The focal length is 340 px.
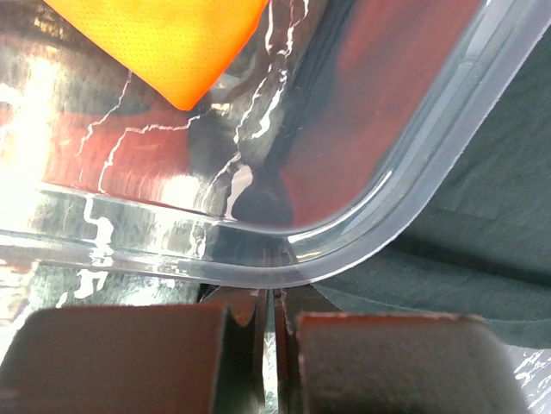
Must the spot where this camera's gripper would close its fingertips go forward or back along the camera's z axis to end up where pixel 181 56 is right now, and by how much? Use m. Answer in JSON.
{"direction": "back", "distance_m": 0.041}

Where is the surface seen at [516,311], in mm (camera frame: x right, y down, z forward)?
(245, 104, 339)

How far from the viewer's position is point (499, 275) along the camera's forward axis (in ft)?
0.995

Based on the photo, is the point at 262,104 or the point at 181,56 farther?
the point at 262,104

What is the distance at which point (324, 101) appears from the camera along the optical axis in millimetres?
157

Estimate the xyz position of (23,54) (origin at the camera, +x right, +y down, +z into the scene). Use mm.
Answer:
(-94, -58, 124)

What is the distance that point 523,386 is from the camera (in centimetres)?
48.2

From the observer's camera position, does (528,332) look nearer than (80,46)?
No

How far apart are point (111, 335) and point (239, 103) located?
0.451 feet

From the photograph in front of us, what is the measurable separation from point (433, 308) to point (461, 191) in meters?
0.113

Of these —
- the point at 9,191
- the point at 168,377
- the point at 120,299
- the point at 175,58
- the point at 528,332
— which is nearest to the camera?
the point at 168,377

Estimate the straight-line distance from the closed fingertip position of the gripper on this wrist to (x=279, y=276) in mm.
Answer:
47

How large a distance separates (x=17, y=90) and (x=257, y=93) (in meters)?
0.096

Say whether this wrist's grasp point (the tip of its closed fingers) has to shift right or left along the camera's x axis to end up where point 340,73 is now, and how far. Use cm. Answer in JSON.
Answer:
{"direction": "right", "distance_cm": 3.0}

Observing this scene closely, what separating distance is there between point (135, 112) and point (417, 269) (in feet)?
0.736

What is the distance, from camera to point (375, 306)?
0.877 feet

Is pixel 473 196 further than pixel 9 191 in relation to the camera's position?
Yes

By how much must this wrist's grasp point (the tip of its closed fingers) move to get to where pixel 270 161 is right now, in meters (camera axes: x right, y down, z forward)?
(-0.001, -0.044, 0.026)

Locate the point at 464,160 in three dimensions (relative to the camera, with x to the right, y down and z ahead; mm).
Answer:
(123, -32, 218)

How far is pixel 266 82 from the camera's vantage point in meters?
0.155

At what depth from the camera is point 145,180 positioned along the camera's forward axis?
0.527 ft

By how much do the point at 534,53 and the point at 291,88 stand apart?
0.488 feet

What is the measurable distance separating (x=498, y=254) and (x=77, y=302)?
1.038 ft

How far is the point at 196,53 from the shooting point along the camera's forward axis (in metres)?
0.109

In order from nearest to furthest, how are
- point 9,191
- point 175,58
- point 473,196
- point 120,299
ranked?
point 175,58 < point 9,191 < point 120,299 < point 473,196

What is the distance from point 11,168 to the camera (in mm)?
141

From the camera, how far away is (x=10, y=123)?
13.4 centimetres
